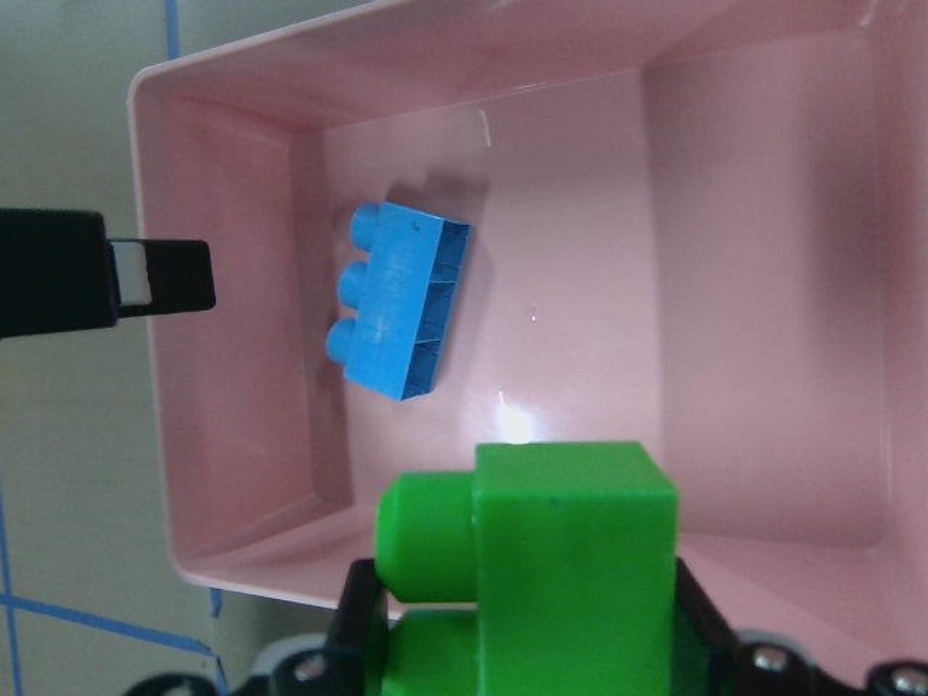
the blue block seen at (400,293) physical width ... 61 millimetres
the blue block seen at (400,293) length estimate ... 92 millimetres
